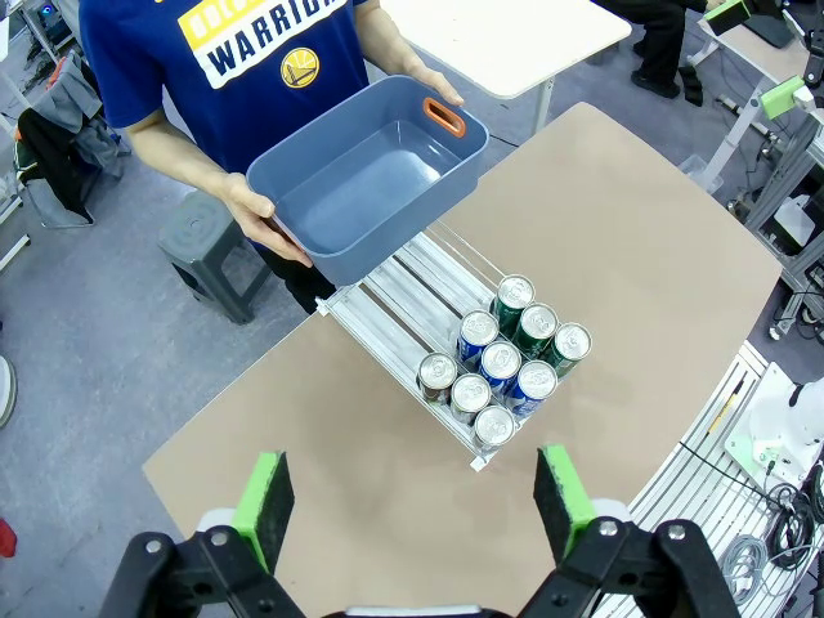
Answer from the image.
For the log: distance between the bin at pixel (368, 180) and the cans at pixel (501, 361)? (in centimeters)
Approximately 31 centimeters.
